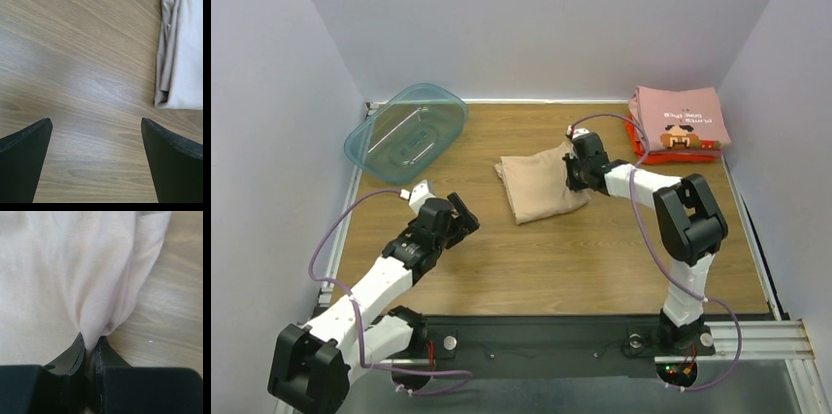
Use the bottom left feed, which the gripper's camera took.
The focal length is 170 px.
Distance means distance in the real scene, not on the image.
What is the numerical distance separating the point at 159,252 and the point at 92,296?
7.4 cm

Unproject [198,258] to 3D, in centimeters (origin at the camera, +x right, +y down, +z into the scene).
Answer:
(9.1, -5.1, 15.7)

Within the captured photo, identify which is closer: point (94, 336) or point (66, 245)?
point (94, 336)

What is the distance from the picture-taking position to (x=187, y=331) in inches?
6.54

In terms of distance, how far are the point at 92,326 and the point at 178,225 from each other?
4.81 inches

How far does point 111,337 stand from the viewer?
0.171 m

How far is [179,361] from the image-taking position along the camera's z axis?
0.558 ft

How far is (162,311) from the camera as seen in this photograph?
165mm

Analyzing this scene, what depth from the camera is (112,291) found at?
14.5 centimetres

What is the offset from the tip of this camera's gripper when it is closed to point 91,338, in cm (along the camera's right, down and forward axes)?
(0.0, -0.1, -2.7)

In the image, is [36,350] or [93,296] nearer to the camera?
[93,296]

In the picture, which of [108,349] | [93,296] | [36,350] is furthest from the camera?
[36,350]

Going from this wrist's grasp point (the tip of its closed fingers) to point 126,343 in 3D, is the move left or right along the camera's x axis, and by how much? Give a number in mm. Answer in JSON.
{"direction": "right", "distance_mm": 33}

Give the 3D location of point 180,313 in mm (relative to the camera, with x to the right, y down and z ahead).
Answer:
(78, 1, 164)

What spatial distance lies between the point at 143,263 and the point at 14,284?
130 millimetres

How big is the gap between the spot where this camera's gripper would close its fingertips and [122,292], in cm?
4.8

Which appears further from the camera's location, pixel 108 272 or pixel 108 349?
pixel 108 272

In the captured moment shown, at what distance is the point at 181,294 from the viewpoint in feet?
0.532

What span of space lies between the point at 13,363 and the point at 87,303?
10.9cm

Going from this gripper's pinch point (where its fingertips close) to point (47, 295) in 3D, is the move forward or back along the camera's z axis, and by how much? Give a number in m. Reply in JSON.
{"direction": "forward", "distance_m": 0.020}

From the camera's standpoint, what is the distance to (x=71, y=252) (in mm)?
161

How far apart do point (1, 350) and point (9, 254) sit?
0.334 ft

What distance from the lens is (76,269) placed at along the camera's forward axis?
16.2cm

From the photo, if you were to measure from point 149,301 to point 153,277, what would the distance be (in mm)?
23

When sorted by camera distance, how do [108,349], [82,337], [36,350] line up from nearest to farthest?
[108,349], [82,337], [36,350]

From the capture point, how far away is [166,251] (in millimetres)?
158

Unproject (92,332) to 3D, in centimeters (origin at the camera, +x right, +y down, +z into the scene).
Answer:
(-0.7, 1.6, 13.5)
